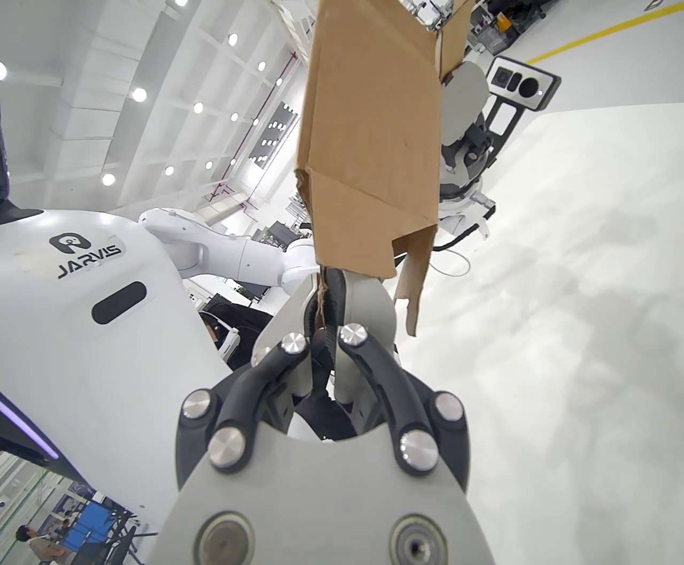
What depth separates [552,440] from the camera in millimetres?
240

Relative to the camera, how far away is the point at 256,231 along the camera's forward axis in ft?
20.40

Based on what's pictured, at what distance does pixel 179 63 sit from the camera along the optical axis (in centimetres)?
386.6

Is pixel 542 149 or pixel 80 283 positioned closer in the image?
pixel 80 283

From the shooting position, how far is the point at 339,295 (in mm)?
105

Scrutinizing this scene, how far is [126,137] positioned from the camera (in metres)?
4.04

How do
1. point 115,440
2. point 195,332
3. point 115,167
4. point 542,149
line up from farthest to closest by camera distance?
point 115,167 > point 542,149 > point 195,332 > point 115,440

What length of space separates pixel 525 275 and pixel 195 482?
467 millimetres

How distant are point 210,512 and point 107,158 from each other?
230.34 inches

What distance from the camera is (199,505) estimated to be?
4.9 centimetres

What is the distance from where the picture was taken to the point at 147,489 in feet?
0.92

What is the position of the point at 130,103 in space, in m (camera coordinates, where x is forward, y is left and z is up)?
(3.741, 3.020, 2.635)

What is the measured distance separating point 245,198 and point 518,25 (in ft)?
20.15

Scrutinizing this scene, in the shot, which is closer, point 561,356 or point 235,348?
point 561,356

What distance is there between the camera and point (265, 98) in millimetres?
6414

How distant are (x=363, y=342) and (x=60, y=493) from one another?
6.77 metres

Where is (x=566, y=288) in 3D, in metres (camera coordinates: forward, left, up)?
(0.311, -0.313, -0.018)

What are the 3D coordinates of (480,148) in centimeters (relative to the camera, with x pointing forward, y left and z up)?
(22.2, -13.9, 11.5)

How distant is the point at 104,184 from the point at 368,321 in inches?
226.41

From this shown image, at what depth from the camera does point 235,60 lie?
4714 mm

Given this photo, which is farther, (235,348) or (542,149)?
(235,348)

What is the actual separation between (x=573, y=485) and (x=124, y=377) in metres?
0.46

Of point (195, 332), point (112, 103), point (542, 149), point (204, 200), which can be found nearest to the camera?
point (195, 332)
